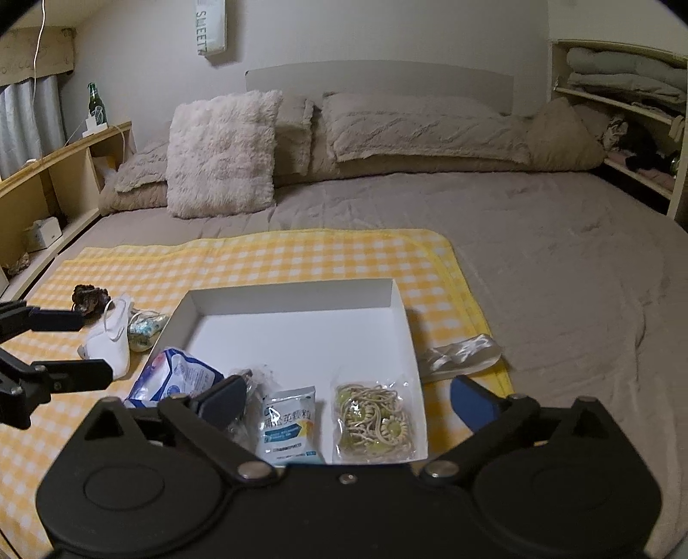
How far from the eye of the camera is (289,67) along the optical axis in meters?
1.001

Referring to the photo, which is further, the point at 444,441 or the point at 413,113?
the point at 413,113

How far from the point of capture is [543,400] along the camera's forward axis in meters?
0.315

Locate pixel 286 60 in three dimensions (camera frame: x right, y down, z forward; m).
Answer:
(-0.256, -0.929, 0.981)

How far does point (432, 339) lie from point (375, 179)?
0.673 meters

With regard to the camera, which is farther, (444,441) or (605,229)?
(605,229)

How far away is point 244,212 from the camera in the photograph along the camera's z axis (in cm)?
79.5

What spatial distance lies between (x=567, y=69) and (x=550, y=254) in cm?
123.7

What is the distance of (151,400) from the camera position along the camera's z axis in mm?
279

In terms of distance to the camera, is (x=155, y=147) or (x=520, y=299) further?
(x=155, y=147)

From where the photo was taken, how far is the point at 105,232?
0.779 meters

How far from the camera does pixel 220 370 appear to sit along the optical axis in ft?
1.253

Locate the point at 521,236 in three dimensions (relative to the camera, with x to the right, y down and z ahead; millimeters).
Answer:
(369, -134, 619)

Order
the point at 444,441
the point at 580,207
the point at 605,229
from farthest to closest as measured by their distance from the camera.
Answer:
the point at 580,207 → the point at 605,229 → the point at 444,441

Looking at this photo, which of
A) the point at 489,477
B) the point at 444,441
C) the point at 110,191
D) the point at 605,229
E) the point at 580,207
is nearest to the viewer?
the point at 489,477

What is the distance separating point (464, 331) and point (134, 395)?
42.0 cm

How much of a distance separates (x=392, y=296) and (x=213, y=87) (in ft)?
3.888

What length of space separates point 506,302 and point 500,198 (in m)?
0.458

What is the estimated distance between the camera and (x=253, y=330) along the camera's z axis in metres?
0.439

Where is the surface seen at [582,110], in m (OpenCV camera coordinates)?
(1.014, -0.825, 0.948)

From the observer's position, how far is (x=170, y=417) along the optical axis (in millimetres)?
68

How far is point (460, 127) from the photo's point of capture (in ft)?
2.988

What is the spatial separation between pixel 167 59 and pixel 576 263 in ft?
5.079
